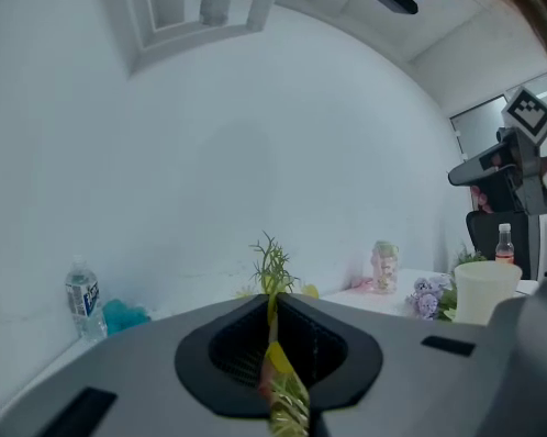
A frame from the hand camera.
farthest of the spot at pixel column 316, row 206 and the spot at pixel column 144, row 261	the spot at pixel column 316, row 206
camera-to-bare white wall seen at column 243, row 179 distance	48 centimeters
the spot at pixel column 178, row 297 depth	40 centimeters
